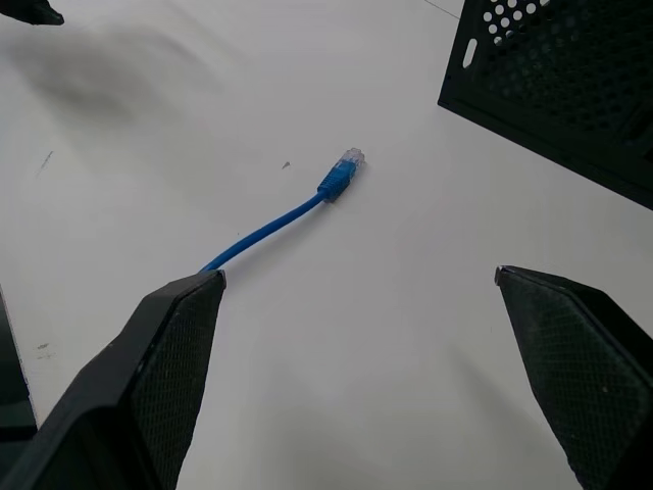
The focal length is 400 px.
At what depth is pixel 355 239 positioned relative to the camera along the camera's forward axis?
0.21 m

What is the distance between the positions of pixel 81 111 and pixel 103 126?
2.6cm

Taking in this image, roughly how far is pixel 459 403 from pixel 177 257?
148mm

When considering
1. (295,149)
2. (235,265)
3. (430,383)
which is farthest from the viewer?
(295,149)

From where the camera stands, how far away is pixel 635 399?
61 millimetres

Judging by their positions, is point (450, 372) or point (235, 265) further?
point (235, 265)

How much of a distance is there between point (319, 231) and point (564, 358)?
6.00 inches

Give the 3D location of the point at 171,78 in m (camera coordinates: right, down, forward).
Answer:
(-0.112, -0.124, 0.299)

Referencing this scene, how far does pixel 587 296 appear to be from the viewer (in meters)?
0.07

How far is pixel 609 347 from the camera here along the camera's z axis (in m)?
0.06

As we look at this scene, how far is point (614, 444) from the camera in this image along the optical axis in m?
0.06

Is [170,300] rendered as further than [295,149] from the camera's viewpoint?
No

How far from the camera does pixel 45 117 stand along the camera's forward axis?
0.28 m

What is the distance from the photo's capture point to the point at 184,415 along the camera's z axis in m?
0.07

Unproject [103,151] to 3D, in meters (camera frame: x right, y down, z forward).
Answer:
(-0.140, -0.060, 0.257)

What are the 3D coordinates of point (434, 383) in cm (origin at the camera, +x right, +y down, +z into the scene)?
(4.3, 5.3, 15.2)

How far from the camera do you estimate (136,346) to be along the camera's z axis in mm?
64

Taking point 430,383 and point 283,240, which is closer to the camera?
point 430,383

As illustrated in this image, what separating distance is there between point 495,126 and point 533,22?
0.07 meters

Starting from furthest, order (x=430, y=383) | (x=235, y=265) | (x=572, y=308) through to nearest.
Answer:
(x=235, y=265) > (x=430, y=383) > (x=572, y=308)

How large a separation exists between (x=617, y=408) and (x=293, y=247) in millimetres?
163

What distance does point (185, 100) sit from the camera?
0.932 feet
